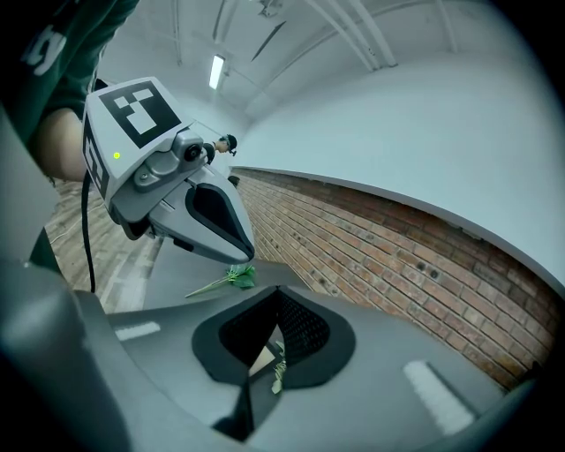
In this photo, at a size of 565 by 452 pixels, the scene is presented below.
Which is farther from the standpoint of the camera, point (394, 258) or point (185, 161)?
point (394, 258)

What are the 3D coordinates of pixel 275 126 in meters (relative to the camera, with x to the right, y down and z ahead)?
(-0.070, -1.514, 1.879)

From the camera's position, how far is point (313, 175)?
36.38 inches

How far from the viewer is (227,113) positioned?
10.280 feet

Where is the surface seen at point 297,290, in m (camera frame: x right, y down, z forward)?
(0.013, 0.056, 0.101)

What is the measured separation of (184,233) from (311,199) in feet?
3.30

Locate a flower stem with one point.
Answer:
[279,368]

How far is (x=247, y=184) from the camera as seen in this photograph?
87.64 inches

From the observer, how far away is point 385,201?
61.2 cm

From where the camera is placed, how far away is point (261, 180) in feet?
6.06

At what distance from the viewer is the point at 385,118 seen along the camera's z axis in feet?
1.91

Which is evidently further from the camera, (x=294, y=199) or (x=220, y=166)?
(x=220, y=166)

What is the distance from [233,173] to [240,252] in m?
3.71

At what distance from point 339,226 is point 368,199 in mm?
233

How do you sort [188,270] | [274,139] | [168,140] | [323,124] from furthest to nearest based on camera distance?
[274,139] > [323,124] > [188,270] > [168,140]

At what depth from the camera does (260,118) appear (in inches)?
116.87

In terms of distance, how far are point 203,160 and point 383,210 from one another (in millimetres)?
794

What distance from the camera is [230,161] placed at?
3.59 m
